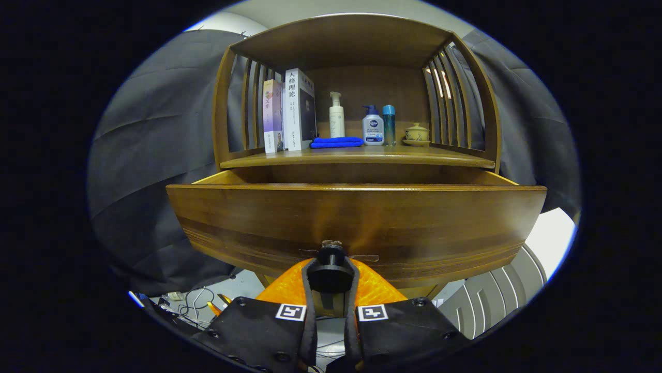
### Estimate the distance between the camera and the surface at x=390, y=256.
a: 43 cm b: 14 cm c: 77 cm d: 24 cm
b

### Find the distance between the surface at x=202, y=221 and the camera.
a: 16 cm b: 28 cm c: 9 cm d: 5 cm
a

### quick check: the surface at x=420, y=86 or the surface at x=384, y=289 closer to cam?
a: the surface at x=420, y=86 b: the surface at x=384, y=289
b

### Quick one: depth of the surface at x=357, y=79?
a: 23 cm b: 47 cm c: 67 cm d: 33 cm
b

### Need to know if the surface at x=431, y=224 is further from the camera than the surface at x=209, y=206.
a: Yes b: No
b

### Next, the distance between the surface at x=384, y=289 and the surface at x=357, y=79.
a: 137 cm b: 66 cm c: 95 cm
b

